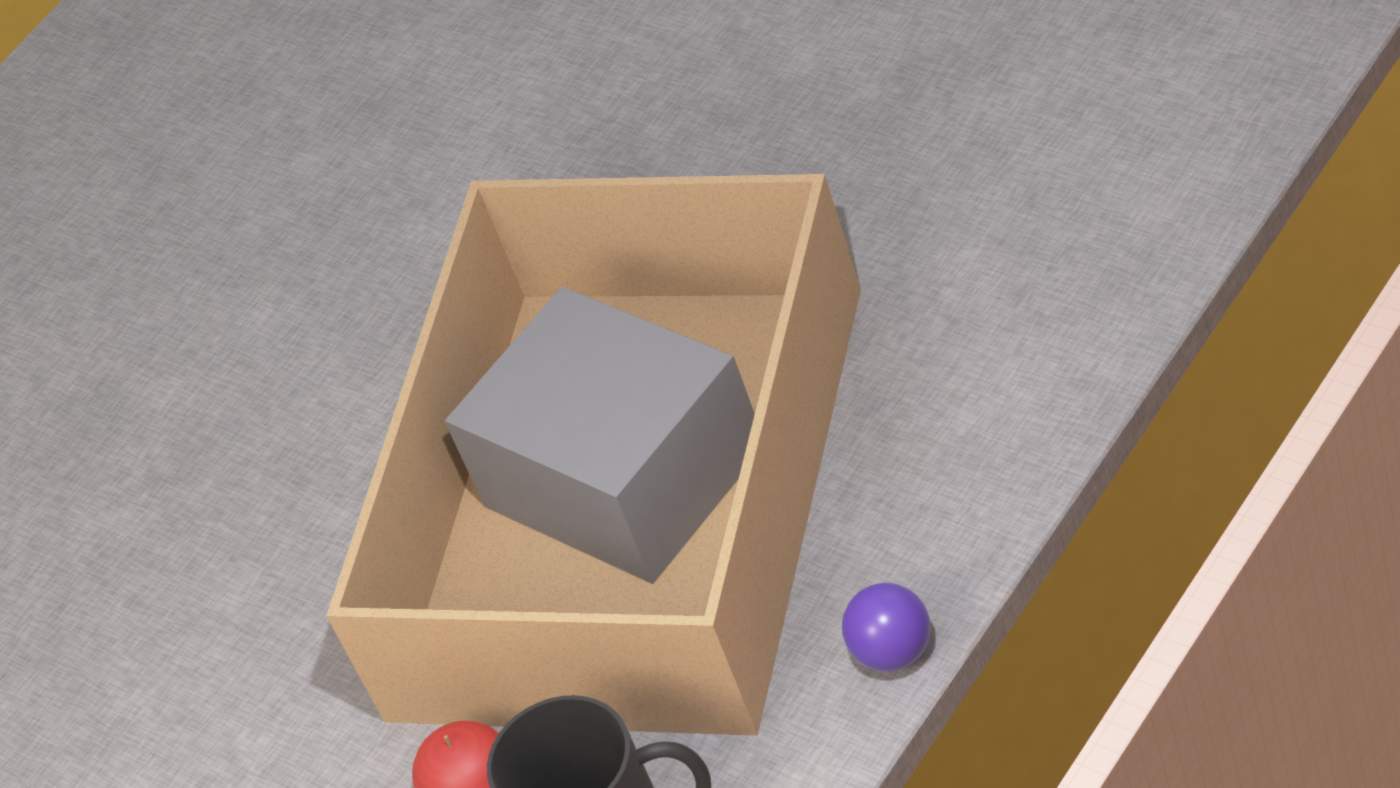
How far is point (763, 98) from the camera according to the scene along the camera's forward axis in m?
2.554

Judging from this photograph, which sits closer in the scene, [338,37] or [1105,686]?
[338,37]

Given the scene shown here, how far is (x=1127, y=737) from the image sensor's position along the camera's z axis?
5.739ft

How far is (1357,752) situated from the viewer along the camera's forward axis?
80.08 inches

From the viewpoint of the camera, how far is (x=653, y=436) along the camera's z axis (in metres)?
2.225

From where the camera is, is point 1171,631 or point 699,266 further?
point 699,266

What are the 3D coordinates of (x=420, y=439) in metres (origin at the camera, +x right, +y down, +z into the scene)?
(-0.189, 0.031, 2.293)

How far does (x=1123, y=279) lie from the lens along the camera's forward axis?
2347mm

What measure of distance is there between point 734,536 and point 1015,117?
19.70 inches

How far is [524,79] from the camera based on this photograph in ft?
8.641

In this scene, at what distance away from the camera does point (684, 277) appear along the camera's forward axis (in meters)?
2.420

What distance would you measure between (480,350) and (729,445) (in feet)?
0.706

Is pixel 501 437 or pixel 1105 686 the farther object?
pixel 1105 686

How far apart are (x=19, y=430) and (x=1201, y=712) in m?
1.056

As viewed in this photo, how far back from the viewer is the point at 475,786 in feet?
7.016

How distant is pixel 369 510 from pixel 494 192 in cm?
28.8

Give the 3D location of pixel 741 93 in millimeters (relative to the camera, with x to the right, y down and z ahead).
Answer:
(31, -227, 2563)
